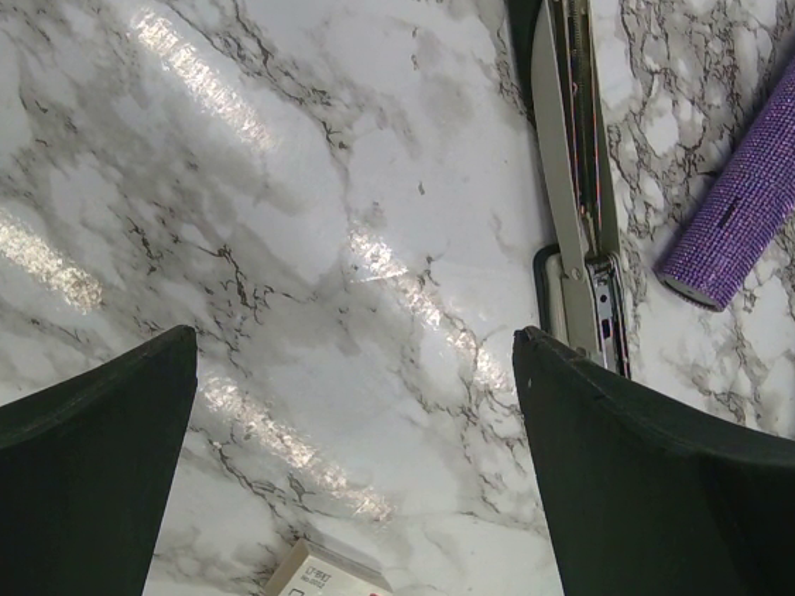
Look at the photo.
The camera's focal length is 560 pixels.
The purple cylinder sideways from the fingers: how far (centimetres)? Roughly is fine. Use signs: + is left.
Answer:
-21
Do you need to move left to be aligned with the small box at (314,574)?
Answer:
Yes
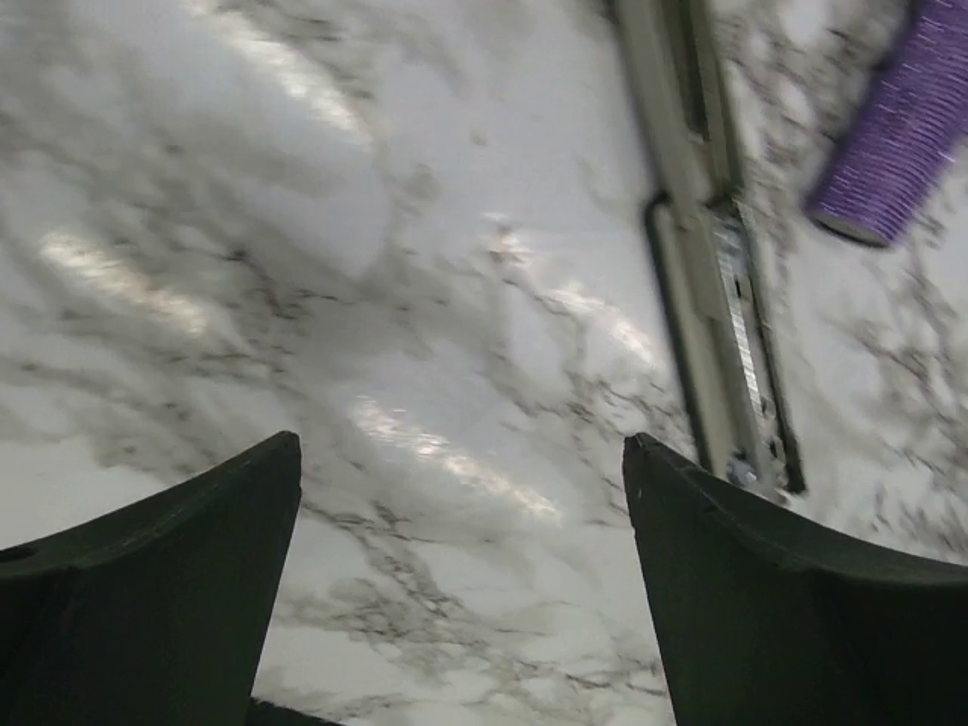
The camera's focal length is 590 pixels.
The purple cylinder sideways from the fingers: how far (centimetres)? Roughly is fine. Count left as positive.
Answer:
-16
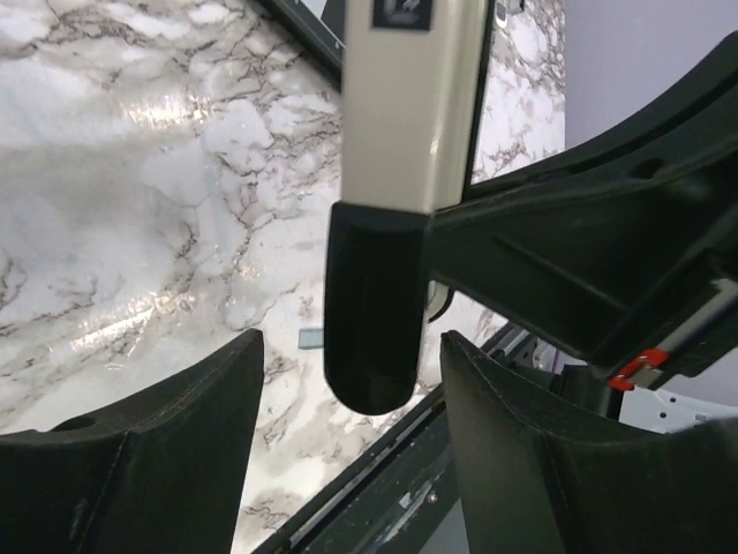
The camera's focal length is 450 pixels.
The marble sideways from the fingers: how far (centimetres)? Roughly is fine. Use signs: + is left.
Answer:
+9
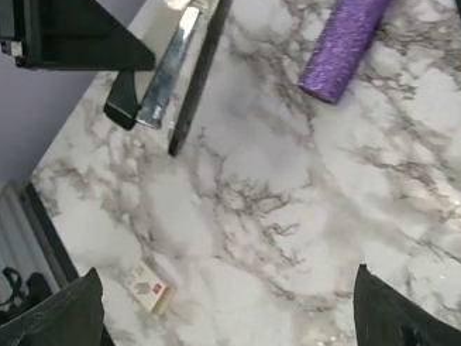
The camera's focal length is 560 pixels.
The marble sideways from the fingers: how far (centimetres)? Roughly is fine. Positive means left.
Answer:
-4
